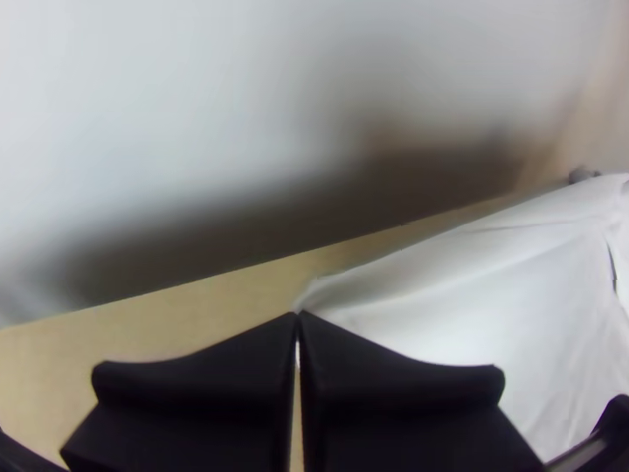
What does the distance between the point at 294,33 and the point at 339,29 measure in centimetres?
5.5

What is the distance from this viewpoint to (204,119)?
318mm

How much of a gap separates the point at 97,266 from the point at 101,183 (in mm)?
152

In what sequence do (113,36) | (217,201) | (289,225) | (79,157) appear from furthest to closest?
(289,225), (217,201), (79,157), (113,36)

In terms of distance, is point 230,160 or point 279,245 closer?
point 230,160

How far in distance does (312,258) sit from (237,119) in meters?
0.20

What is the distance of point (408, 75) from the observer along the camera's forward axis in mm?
376

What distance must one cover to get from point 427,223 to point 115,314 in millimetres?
301

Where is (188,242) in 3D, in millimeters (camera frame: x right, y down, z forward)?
(-191, 9, 429)

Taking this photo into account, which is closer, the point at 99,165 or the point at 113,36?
the point at 113,36

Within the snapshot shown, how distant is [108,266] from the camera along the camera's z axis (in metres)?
0.39

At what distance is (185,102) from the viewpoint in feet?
0.96

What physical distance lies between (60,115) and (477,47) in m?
0.60

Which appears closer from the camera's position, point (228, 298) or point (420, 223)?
point (228, 298)

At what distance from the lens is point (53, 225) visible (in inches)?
12.18

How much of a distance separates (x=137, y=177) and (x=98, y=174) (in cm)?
5.4

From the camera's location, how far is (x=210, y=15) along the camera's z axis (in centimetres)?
23.2

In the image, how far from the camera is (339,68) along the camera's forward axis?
0.33 metres

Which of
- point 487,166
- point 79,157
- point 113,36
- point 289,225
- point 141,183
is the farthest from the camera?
point 487,166

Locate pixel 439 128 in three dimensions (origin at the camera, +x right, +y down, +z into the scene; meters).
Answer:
(0.223, -0.189, 0.478)

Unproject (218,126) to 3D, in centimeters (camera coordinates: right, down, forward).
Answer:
(-11.3, -13.2, 33.2)

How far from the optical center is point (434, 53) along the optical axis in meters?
0.36

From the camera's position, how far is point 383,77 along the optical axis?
36.5 cm
